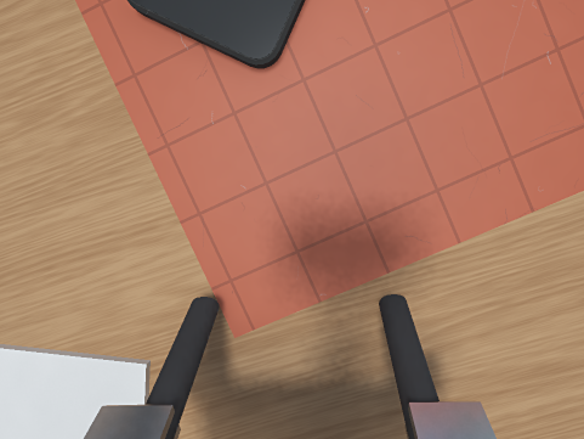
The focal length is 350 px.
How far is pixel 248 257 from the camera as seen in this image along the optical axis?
0.548ft

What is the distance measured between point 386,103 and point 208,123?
82 millimetres

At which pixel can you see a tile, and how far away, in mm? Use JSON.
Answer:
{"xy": [46, 415], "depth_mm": 184}

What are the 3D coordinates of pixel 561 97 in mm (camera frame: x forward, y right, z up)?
(143, 117, 53)

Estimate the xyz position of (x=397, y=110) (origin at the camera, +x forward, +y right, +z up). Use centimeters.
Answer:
(15.2, 4.7, 4.9)

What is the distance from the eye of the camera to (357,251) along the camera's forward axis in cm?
16.0

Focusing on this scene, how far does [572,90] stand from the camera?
142 mm

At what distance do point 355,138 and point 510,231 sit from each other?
82mm

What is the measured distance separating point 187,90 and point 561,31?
16.6 centimetres

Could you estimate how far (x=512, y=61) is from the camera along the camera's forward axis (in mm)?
144

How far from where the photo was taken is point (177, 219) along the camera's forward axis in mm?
170

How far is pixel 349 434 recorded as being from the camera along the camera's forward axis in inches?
6.67

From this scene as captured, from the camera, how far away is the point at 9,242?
0.182 meters

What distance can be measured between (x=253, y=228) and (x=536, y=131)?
0.439ft

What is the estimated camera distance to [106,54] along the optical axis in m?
0.167
